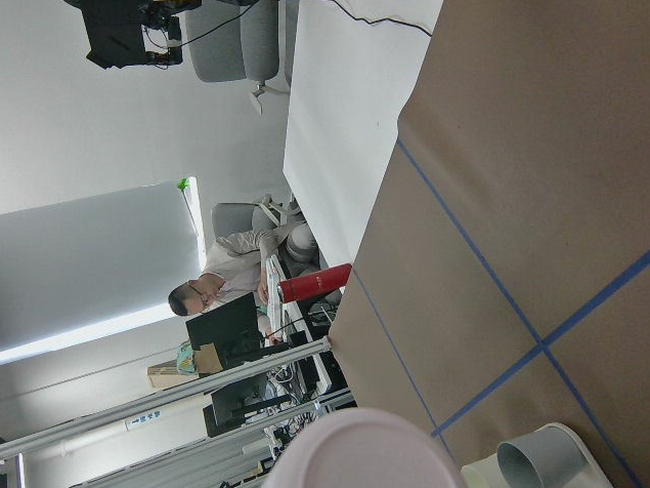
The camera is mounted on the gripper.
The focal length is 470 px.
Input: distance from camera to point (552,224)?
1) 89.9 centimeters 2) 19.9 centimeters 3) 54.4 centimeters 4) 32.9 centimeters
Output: 3)
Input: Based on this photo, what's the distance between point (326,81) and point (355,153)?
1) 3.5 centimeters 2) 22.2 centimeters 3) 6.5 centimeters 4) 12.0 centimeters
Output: 2)
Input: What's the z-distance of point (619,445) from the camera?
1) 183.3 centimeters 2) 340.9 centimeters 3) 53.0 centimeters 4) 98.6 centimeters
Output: 3)
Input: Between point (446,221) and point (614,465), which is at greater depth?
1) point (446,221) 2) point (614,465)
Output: 1)
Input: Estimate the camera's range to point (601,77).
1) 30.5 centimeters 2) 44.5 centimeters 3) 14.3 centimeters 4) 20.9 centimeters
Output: 2)
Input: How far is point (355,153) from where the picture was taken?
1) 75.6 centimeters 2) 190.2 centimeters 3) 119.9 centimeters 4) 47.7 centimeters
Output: 3)
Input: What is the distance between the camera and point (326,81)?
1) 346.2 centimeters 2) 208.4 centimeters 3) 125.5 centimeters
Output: 3)
